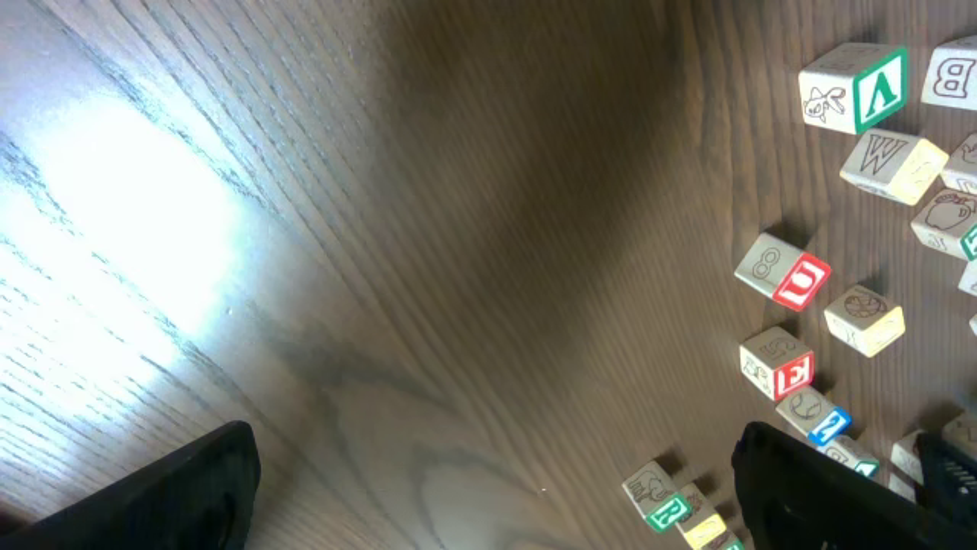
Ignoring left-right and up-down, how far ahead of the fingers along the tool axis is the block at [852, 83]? 6.7in
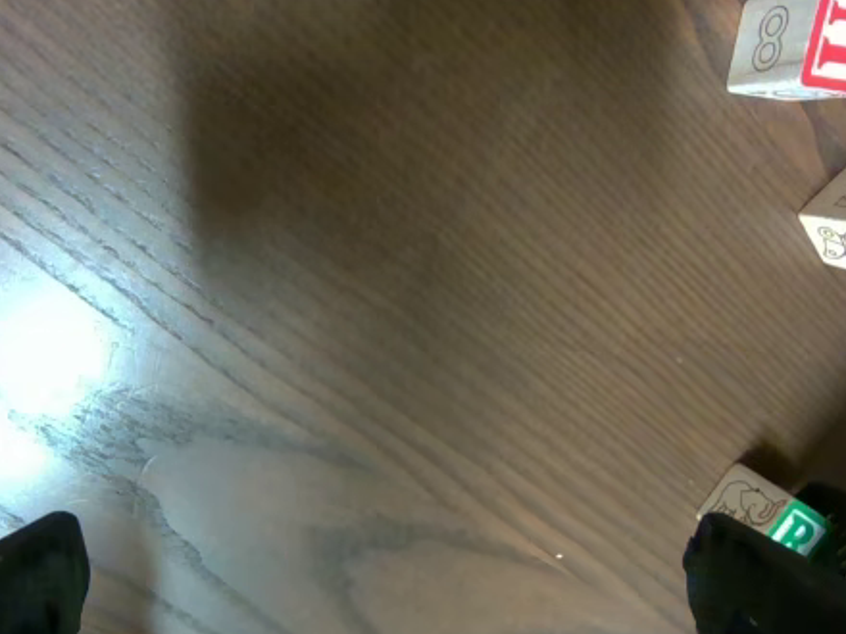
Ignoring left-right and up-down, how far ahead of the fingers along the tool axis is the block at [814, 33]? 5.4in
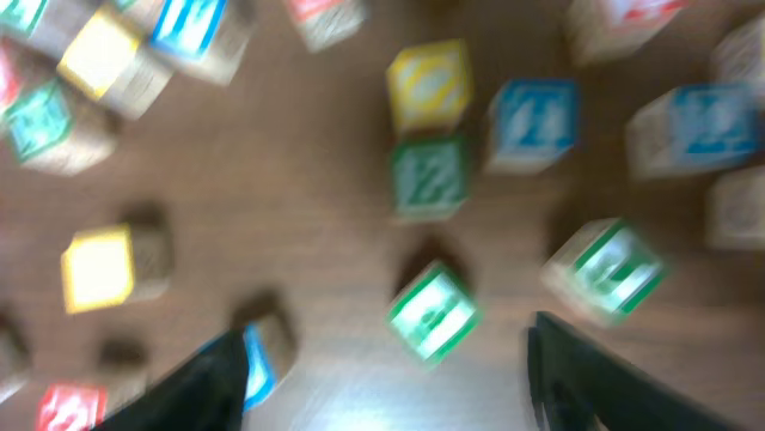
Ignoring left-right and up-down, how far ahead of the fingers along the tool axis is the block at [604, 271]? 2.6in
